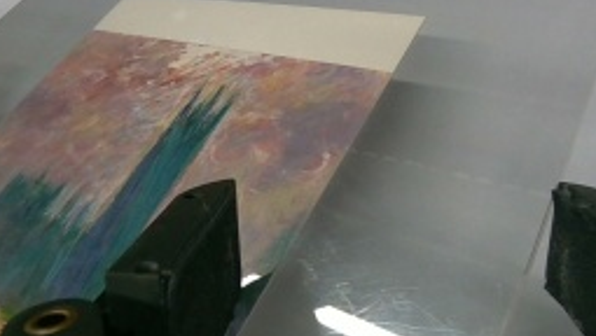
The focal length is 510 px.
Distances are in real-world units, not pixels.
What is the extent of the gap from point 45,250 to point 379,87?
0.312ft

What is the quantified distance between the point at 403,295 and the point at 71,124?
116 mm

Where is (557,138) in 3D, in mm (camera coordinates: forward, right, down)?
(133, 71, -8)

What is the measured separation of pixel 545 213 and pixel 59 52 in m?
0.241

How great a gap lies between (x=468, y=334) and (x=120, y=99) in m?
0.125

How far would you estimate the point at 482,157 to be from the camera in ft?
0.459

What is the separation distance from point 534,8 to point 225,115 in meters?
0.101

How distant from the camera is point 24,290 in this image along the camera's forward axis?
0.429ft

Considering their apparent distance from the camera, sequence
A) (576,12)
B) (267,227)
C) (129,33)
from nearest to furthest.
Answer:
(267,227), (576,12), (129,33)

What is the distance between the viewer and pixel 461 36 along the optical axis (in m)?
0.162

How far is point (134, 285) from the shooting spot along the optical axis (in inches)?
2.61

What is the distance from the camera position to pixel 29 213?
149mm

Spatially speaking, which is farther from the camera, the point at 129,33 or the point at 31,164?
the point at 129,33

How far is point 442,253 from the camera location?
13.2 cm

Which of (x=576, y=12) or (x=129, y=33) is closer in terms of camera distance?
(x=576, y=12)

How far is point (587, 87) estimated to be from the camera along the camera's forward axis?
13.5 centimetres

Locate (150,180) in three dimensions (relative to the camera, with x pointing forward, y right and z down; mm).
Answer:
(138, -38, 3)

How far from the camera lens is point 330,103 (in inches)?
5.11

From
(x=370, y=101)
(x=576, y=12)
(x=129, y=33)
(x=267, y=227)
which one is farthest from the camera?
(x=129, y=33)

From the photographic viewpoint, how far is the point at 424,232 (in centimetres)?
13.8

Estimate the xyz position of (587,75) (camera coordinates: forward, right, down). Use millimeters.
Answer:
(136, 82, -26)

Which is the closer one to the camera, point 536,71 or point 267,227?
point 267,227

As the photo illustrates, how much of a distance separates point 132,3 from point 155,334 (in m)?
0.171
